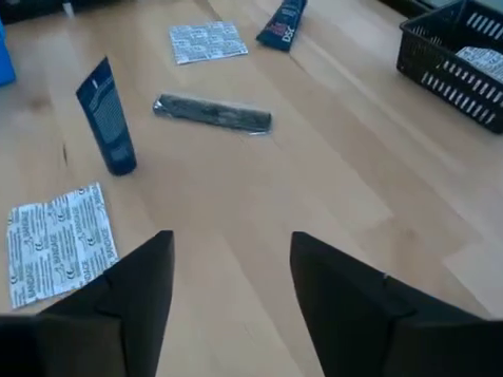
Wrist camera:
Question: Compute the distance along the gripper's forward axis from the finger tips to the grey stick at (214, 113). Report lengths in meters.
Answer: 0.274 m.

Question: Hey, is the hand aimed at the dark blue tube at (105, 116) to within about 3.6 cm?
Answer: No.

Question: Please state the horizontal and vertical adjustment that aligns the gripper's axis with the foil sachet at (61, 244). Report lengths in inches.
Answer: Left 5.0 in and down 3.4 in.

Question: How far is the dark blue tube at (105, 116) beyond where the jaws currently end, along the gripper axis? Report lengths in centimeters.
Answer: 17.3 cm.

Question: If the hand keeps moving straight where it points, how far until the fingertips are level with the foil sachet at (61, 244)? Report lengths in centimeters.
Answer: 15.1 cm.

